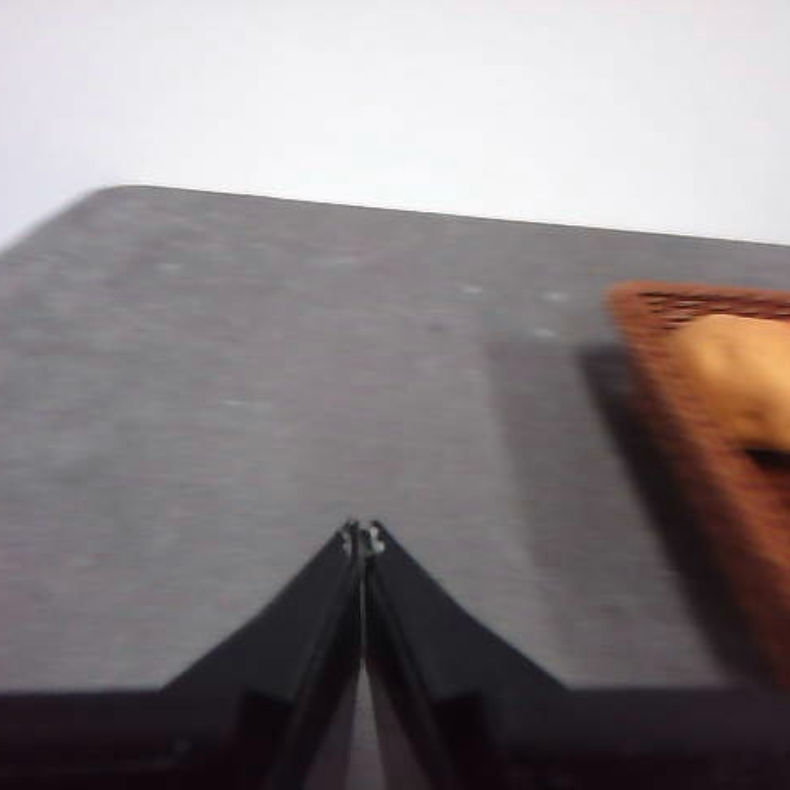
Question: How far is the brown wicker basket seen at x=769, y=509 displaced sideways from the gripper fingers?
Answer: The sideways correction needed to align the end effector with the brown wicker basket seen at x=769, y=509 is 5.6 inches to the right.

Question: How far is the potato seen at x=776, y=387 displaced sideways from the gripper fingers?
Answer: The sideways correction needed to align the end effector with the potato seen at x=776, y=387 is 7.6 inches to the right.

Question: How far in the gripper's pointing direction does the potato seen at x=776, y=387 lie beyond the fingertips?
Answer: Projected onto the approach axis, the distance from the fingertips to the potato seen at x=776, y=387 comes to 8.4 inches.

Question: How far ahead of the fingertips is the brown wicker basket seen at x=769, y=509, measured along the gripper's pointing direction?
Answer: The forward offset of the brown wicker basket seen at x=769, y=509 from the gripper's fingertips along the gripper's pointing direction is 4.6 inches.

